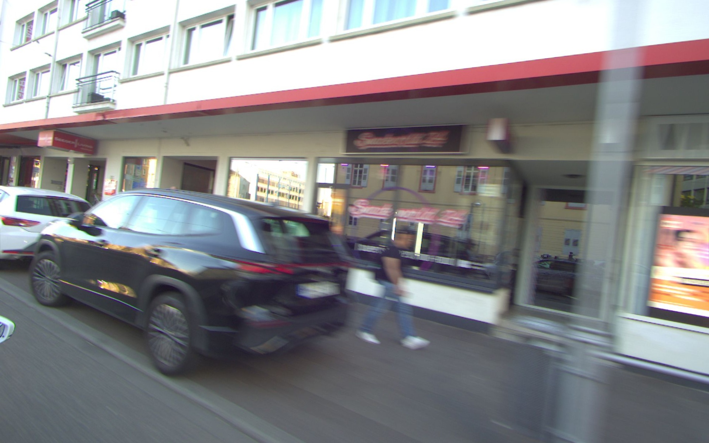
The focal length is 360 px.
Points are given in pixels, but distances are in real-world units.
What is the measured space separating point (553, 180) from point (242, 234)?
6156mm

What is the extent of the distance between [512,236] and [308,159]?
176 inches

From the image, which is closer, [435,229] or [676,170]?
[676,170]

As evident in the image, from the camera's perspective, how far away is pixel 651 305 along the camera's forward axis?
15.9ft

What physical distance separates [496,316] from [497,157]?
8.14 ft

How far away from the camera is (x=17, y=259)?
6.13 m

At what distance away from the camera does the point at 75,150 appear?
12.6m

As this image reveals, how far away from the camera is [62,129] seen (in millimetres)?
12151

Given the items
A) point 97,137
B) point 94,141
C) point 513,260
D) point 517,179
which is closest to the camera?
point 517,179

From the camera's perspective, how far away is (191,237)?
11.1 ft

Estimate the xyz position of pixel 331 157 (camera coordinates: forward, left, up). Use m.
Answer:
(7.74, 0.53, 1.51)

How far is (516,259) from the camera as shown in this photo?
8183mm

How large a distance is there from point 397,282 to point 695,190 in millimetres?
9152

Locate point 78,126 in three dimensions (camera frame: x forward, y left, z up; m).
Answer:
(12.52, 9.54, 3.47)

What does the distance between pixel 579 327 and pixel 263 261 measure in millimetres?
5780

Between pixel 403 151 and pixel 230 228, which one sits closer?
pixel 230 228

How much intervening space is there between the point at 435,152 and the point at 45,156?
17381mm

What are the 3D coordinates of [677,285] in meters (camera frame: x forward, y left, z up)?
(4.75, -4.20, -0.68)

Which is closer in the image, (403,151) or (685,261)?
(685,261)

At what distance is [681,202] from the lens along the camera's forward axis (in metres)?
10.7

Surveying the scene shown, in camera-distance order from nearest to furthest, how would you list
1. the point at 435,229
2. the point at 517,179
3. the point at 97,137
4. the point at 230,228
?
the point at 230,228 < the point at 435,229 < the point at 517,179 < the point at 97,137

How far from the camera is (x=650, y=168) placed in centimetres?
502

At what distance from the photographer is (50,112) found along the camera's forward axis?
15.7 meters
